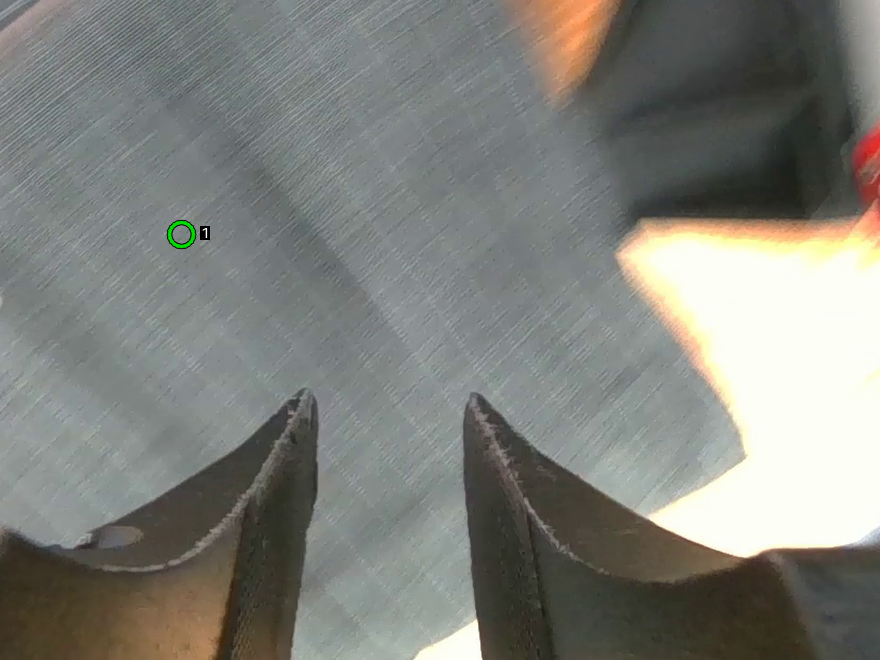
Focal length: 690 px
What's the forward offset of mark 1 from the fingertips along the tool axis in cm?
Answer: Mark 1 is 6.6 centimetres ahead.
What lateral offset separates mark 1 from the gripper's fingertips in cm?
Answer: Something like 6.1 centimetres left.
